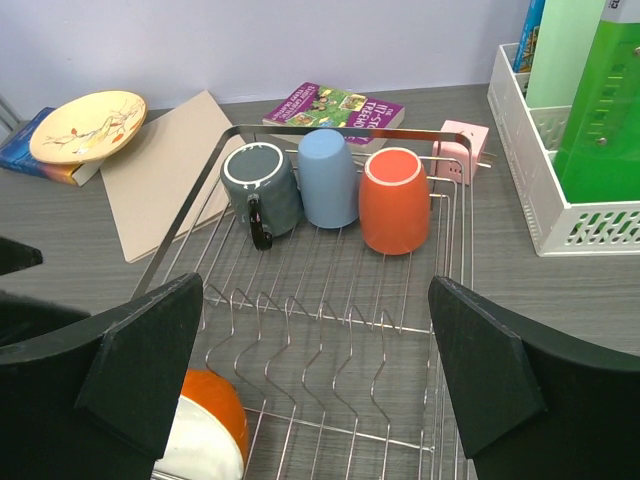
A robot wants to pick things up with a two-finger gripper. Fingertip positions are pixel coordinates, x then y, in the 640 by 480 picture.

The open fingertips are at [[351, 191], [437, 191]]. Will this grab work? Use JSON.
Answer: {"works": true}

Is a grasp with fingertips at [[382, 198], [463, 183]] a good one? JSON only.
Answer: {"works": false, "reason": "finger_hits_object"}

